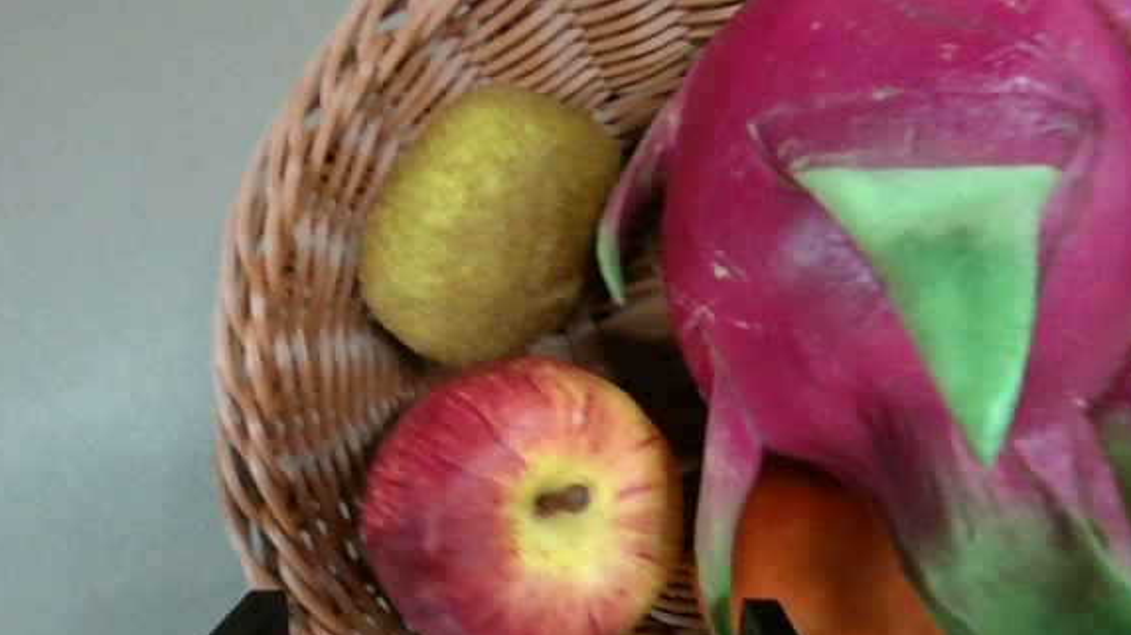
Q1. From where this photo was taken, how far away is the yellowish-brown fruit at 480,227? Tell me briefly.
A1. The distance from the camera to the yellowish-brown fruit at 480,227 is 16.7 cm.

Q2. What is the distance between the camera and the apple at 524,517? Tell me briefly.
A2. Along the camera's viewing axis, the apple at 524,517 is 15.8 cm out.

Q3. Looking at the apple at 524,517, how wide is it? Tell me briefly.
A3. The estimated width of the apple at 524,517 is 6.8 cm.

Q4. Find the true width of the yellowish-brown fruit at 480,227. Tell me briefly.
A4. The true width of the yellowish-brown fruit at 480,227 is 5.1 cm.

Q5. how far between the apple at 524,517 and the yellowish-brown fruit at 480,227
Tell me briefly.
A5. Between the apple at 524,517 and the yellowish-brown fruit at 480,227, the distance is 6.3 cm.

